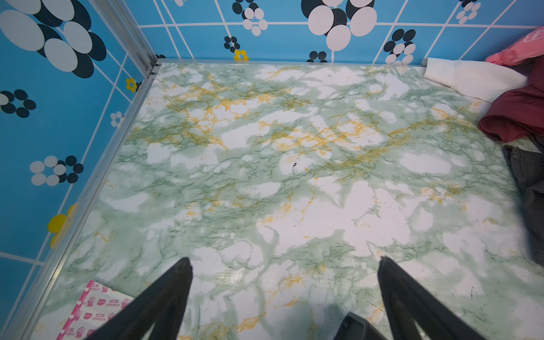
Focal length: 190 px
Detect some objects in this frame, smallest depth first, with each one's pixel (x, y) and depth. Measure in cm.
- pink patterned packet: [98, 303]; 24.0 cm
- white cloth: [484, 81]; 40.5 cm

